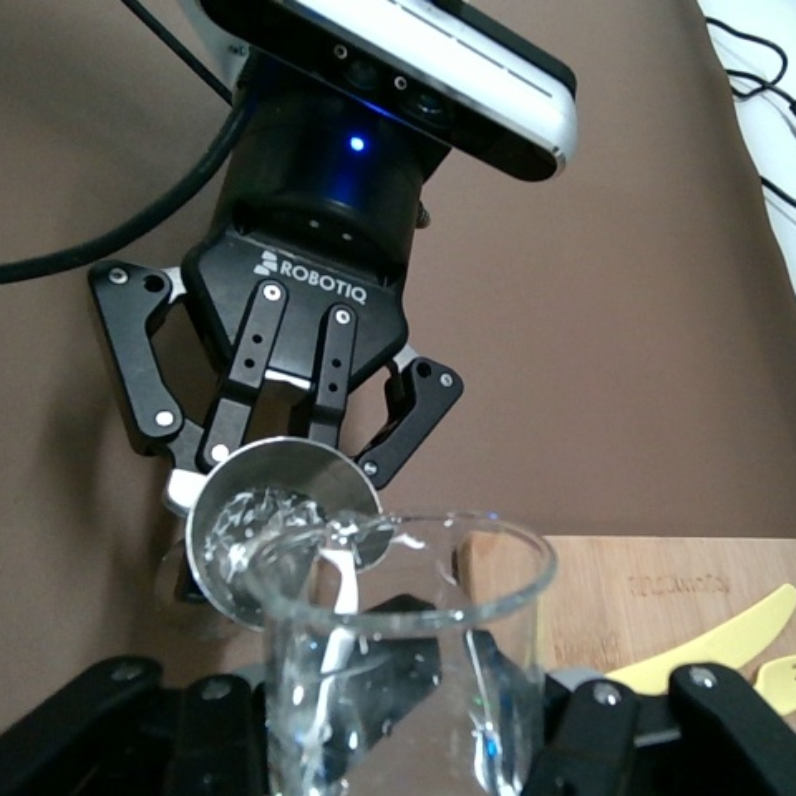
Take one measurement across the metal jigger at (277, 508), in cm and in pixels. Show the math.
Real size ≈ 4.7 cm
Edges: (199, 585), (337, 451)
Size in the image = √((337 − 199)² + (585 − 451)²) = 192 px
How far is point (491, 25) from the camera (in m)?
0.20
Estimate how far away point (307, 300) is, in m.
0.23
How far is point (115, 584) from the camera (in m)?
0.25
